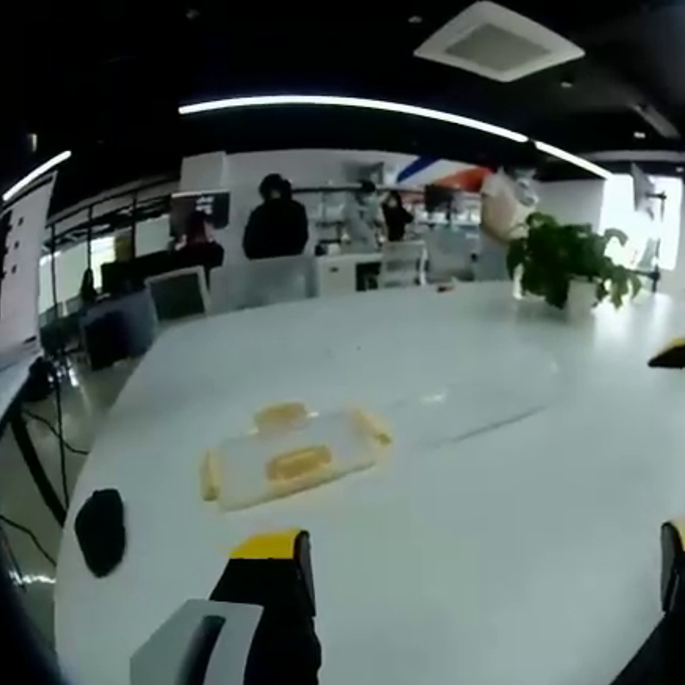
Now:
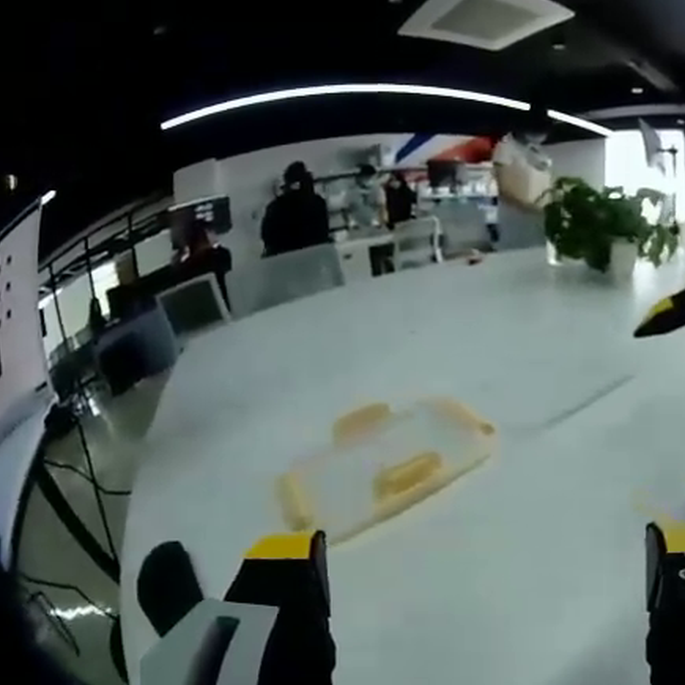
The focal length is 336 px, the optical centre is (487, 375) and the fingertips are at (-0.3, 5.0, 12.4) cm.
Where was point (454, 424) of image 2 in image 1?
[358, 430]
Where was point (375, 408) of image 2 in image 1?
[290, 407]
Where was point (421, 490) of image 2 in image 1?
[311, 479]
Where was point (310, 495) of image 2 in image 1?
[222, 470]
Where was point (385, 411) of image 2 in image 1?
[300, 411]
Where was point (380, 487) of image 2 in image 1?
[271, 471]
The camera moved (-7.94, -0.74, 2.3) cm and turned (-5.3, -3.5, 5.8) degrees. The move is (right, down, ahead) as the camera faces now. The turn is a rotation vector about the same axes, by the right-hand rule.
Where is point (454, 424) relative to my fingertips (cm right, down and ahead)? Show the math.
Same point in image 1: (358, 430)
Lens distortion: too large to triangulate
Estimated depth ≈ 32.4 cm
Right of the camera = (x - centre x) * depth / focal length = (454 - 487) * 32.4 / 336 = -3.2 cm
Down from the camera = (y - centre y) * depth / focal length = (424 - 375) * 32.4 / 336 = 4.7 cm
From the fingertips = (right, down, depth) - fingertips = (-3.2, 4.7, 32.4) - (-0.3, 5.0, 12.4) = (-2.9, -0.3, 20.0) cm
Between the fingers? no
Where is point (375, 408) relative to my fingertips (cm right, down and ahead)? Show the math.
Same point in image 1: (290, 407)
Lens distortion: too large to triangulate
Estimated depth ≈ 30.8 cm
Right of the camera ≈ -10.7 cm
Down from the camera ≈ 3.2 cm
From the fingertips = (right, down, depth) - fingertips = (-10.7, 3.2, 30.8) - (-0.3, 5.0, 12.4) = (-10.4, -1.8, 18.4) cm
Between the fingers? no
